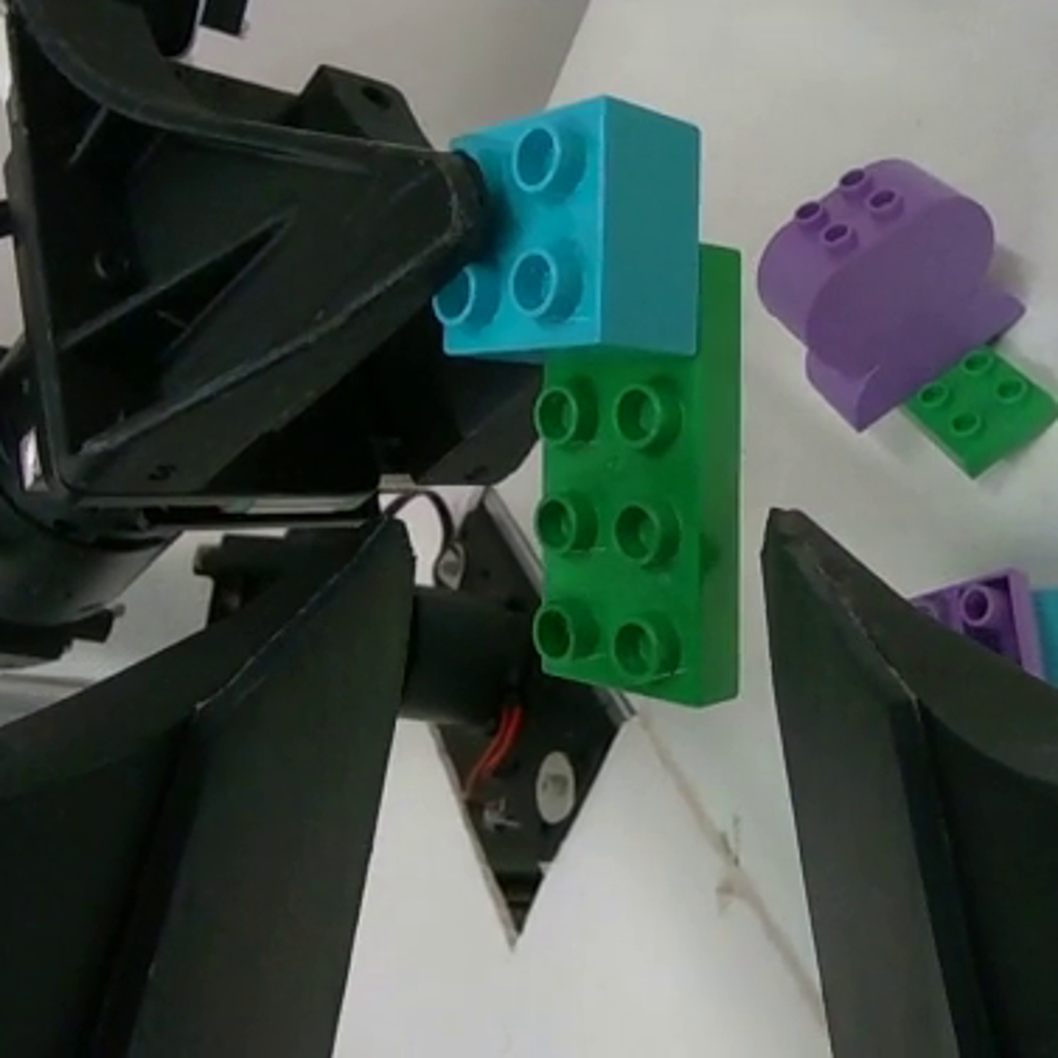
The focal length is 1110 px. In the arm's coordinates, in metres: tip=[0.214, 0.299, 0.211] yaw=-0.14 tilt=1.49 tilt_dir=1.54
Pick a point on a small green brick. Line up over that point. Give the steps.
Small green brick: pixel (635, 523)
Spot straight below the gripper: (636, 549)
Error right in the image ≈ -0.001 m
Error up in the image ≈ 0.004 m
Image right, in the arm's axes = (cos(yaw), sin(yaw)) = (cos(-0.14), sin(-0.14)) = (0.990, -0.140)
Image up, in the arm's axes = (-sin(yaw), cos(yaw)) = (0.140, 0.990)
Move = error right * image right + error up * image up = -0.001 * (0.990, -0.140) + 0.004 * (0.140, 0.990) = (0.000, 0.004) m
Target = tip + move = (0.214, 0.299) + (0.000, 0.004) = (0.214, 0.303) m
Distance to move = sqrt(0.000^2 + 0.004^2) = 0.004 m
Lined up before the move (within 0.02 m)? 0.004 < 0.02, so yes
